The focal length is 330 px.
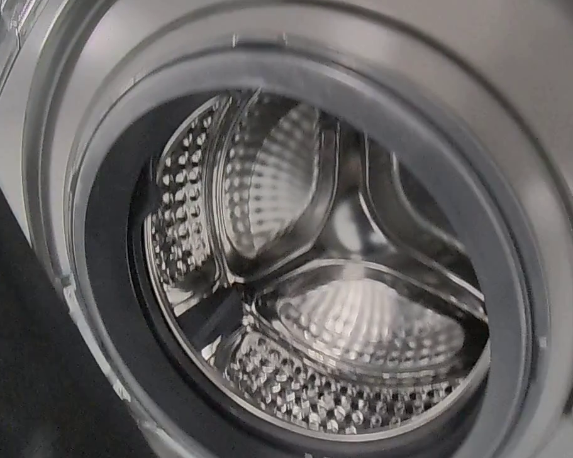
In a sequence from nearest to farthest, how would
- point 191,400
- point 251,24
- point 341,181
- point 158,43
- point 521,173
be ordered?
point 521,173, point 251,24, point 158,43, point 191,400, point 341,181

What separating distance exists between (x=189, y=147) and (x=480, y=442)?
473mm

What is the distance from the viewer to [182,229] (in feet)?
1.639

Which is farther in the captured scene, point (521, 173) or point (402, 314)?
point (402, 314)

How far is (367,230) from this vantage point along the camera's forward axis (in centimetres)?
42.4

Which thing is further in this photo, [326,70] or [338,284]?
[338,284]

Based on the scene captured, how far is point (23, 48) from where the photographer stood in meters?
0.187

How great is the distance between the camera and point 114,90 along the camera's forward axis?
17.1cm

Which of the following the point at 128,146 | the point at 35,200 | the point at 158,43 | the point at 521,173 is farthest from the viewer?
the point at 35,200

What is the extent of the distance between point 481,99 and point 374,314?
0.393 metres

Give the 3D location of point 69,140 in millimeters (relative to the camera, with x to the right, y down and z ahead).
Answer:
(-149, -70, 204)

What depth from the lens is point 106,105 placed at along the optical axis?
0.572ft

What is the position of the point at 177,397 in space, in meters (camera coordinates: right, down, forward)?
(-0.107, 0.161, 0.278)

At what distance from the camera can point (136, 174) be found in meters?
0.236

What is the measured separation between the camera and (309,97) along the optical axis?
122 millimetres

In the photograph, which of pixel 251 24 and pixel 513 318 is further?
pixel 251 24

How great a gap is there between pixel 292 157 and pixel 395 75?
1.162 ft

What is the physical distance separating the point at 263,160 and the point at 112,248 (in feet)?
0.939

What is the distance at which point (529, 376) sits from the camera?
105 millimetres

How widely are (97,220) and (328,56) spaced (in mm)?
198

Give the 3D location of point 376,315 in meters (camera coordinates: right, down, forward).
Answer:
(0.131, 0.119, 0.452)

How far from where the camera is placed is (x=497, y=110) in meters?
0.099

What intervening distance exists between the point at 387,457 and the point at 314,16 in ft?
0.899
